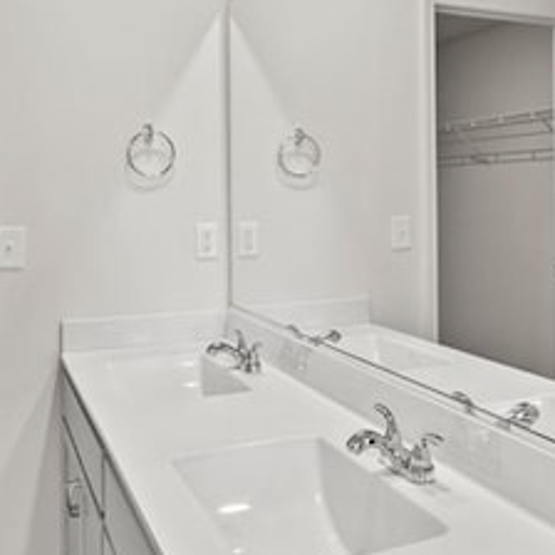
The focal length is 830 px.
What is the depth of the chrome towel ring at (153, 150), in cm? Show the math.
Edges: (150, 123), (150, 185)
True size ≈ 19.0 cm
Size in pixels = 185 − 123 = 62 px
Depth = focal length × true size / size in pixels = 830 × 19.0 / 62 = 254.4 cm
